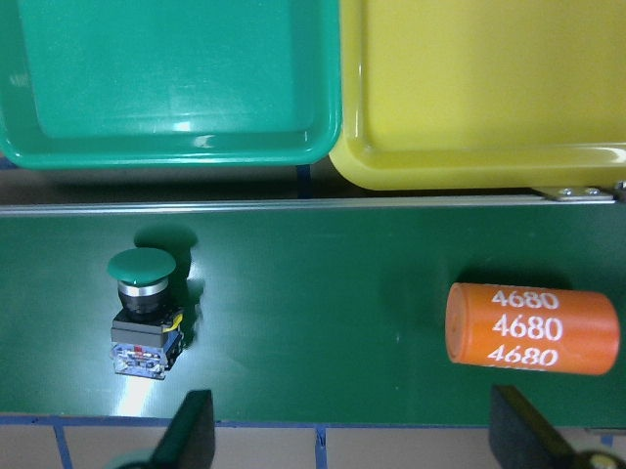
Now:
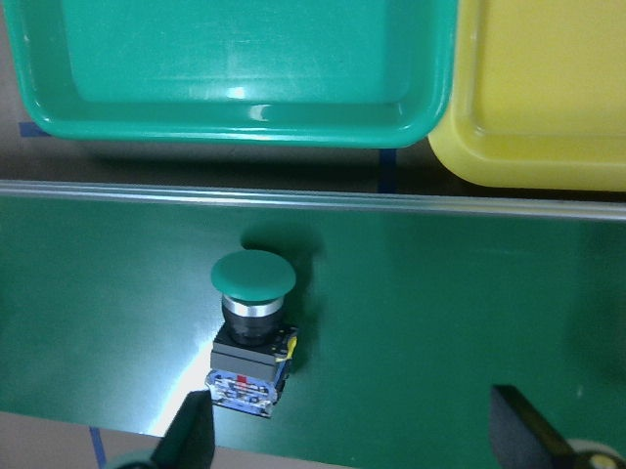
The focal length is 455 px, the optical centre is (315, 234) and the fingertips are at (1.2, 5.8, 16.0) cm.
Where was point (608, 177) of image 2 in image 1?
[459, 178]
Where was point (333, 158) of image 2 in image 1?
[261, 176]
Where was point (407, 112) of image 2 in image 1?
[311, 137]
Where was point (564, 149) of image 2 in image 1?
[430, 159]
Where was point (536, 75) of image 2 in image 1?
[408, 106]
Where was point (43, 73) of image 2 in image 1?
[13, 117]
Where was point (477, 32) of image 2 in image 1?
[361, 76]
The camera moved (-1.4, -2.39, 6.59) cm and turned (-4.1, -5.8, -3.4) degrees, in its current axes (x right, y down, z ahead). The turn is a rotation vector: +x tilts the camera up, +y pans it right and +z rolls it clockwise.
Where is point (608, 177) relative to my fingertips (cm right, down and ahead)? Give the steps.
Same point in image 1: (459, 178)
Lens distortion: small
Corrected for the turn = (459, 178) rotated by (4.1, 5.8, 3.4) degrees = (518, 152)
Parallax in x = 518 − 608 = -90 px
Pixels from centre = 518 − 315 = 203 px
Depth = (focal length × move right − pixels from centre × move ahead) / parallax = (455 × (-1.4) − 203 × 6.59) / (-90) = (-637 − 1337.77) / (-90) = -1974.77 / (-90) = 21.9 cm
Right of the camera = (x − centre x) × depth / focal length = (608 − 315) × 21.9 / 455 = 14.1 cm
Down from the camera = (y − centre y) × depth / focal length = (177 − 234) × 21.9 / 455 = -2.7 cm
From the fingertips = (right, down, depth) − fingertips = (14.1, -2.7, 21.9) − (1.2, 5.8, 16.0) = (12.9, -8.5, 5.9) cm
Would closing now pinch that exact spot? no
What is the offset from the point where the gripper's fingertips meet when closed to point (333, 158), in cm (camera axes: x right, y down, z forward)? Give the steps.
Same point in image 1: (261, 176)
Lens distortion: small
Corrected for the turn = (261, 176) rotated by (4.1, 5.8, 3.4) degrees = (311, 141)
Parallax in x = 311 − 333 = -22 px
Pixels from centre = 311 − 315 = -4 px
Depth = (focal length × move right − pixels from centre × move ahead) / parallax = (455 × (-1.4) − (-4) × 6.59) / (-22) = (-637 − (-26.36)) / (-22) = -610.64 / (-22) = 27.8 cm
Right of the camera = (x − centre x) × depth / focal length = (333 − 315) × 27.8 / 455 = 1.1 cm
Down from the camera = (y − centre y) × depth / focal length = (158 − 234) × 27.8 / 455 = -4.6 cm
From the fingertips = (right, down, depth) − fingertips = (1.1, -4.6, 27.8) − (1.2, 5.8, 16.0) = (-0.1, -10.4, 11.8) cm
Would closing now pinch that exact spot? no
